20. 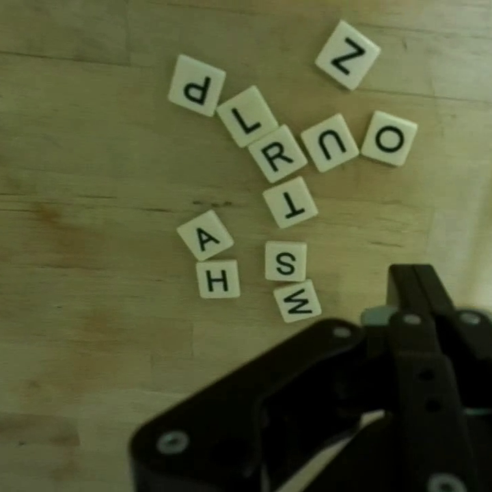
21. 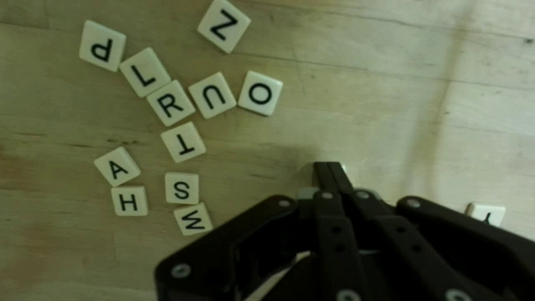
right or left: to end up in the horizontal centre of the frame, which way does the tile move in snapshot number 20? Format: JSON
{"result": "left"}
